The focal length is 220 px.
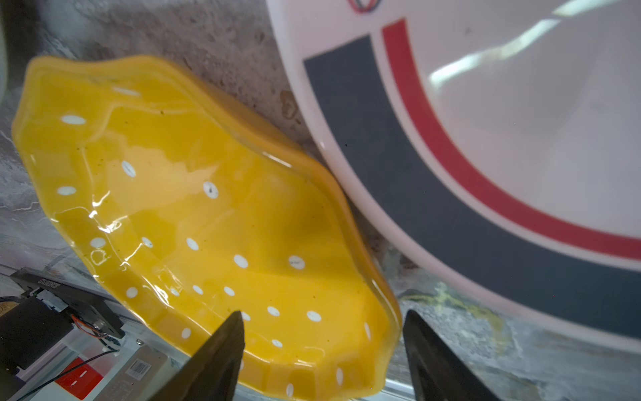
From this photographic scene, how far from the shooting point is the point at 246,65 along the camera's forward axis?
0.07 metres

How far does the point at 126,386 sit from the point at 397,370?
289 millimetres

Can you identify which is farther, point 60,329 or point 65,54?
point 60,329

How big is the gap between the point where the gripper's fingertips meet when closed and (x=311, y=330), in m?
0.04

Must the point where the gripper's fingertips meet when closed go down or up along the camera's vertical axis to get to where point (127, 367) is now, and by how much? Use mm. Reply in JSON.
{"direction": "down", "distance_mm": 129}

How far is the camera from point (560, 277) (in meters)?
0.06

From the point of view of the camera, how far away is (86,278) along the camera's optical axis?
24.0 cm

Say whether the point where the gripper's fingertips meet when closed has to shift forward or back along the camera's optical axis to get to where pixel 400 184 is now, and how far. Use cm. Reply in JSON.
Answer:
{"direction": "back", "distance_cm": 3.1}

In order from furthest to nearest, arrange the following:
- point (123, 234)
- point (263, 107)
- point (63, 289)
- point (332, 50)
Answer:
point (63, 289), point (123, 234), point (263, 107), point (332, 50)

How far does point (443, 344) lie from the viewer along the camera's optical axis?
77mm

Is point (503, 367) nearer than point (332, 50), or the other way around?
point (332, 50)

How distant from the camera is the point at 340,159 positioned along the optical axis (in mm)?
61

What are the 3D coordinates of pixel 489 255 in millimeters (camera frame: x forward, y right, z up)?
(66, 50, -16)

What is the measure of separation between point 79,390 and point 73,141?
84.3 cm

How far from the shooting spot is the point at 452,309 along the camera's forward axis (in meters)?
0.10

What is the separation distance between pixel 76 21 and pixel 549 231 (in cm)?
17.8

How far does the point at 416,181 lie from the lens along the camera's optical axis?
0.211 ft

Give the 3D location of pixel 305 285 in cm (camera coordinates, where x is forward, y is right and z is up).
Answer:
(10.8, -0.7, -4.0)

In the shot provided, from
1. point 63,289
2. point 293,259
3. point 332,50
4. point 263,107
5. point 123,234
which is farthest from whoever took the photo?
point 63,289

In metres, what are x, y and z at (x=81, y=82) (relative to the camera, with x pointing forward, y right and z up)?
(0.081, -0.086, 0.038)

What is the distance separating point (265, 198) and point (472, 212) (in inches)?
2.78

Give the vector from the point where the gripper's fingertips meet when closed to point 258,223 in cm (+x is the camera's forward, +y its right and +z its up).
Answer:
(0.3, -2.8, 4.0)

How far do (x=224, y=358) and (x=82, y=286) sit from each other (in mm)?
305

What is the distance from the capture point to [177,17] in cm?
7.5

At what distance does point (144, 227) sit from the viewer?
0.14 metres

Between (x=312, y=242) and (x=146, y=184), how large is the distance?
0.300 ft

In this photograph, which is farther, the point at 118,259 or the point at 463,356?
the point at 118,259
